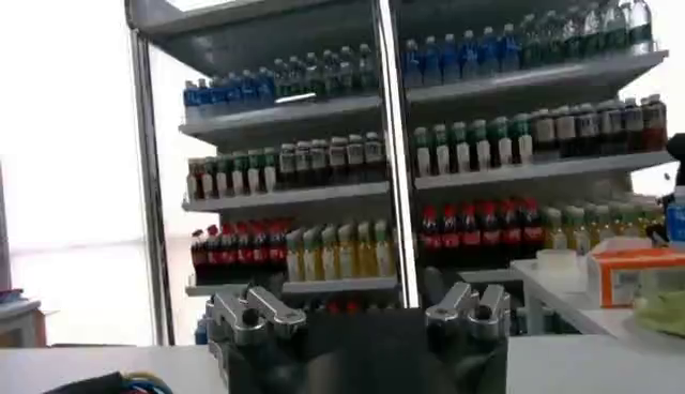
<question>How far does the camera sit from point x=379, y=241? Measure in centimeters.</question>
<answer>137.1 cm</answer>
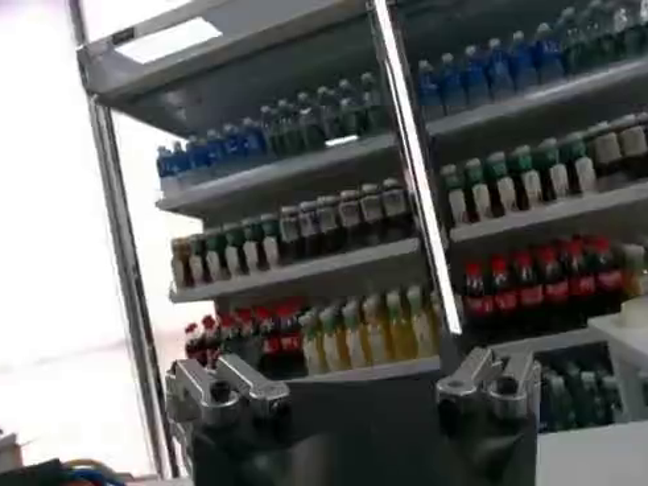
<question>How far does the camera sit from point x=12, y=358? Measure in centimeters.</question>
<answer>262.8 cm</answer>
